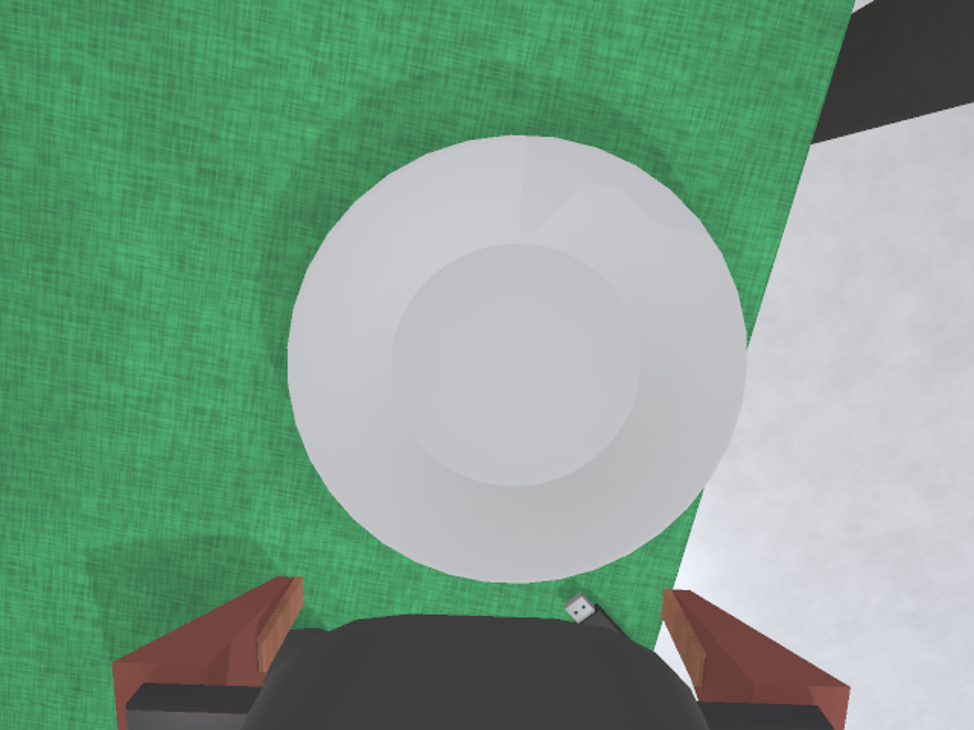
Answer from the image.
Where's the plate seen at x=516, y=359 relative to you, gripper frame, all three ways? Right: 14 mm / up: 30 mm / forward: 160 mm
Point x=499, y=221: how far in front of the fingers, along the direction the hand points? Approximately 154 mm
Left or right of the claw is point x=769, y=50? Right
